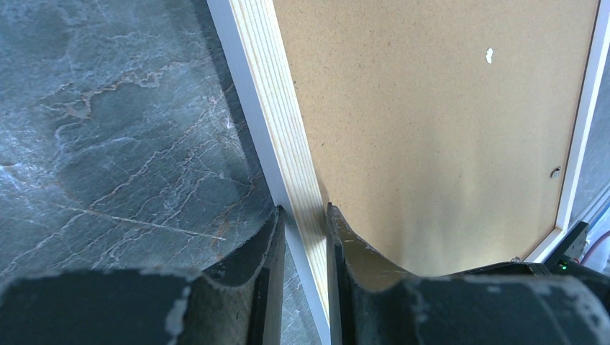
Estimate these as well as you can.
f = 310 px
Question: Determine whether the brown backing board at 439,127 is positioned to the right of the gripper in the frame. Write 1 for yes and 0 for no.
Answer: 1

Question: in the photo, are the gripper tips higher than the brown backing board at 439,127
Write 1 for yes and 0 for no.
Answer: 0

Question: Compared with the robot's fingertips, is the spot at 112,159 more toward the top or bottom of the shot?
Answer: top

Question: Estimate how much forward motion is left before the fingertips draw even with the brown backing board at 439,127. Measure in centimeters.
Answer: 6.4 cm

